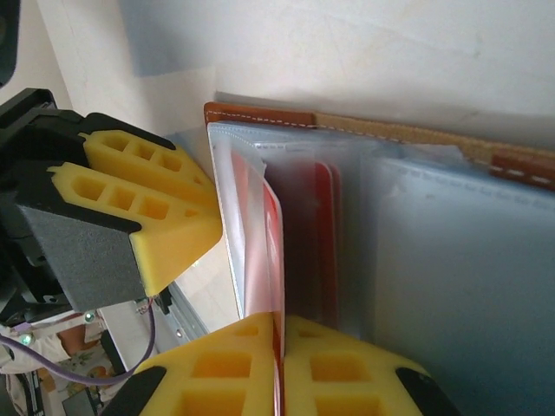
### Give a pixel on the card holder, and its distance along the optical axis in mm. Answer skip if you can't see it.
(261, 115), 102 mm

### Find the distance between point (493, 269) and the camera. Tell me briefly.
60 mm or so.

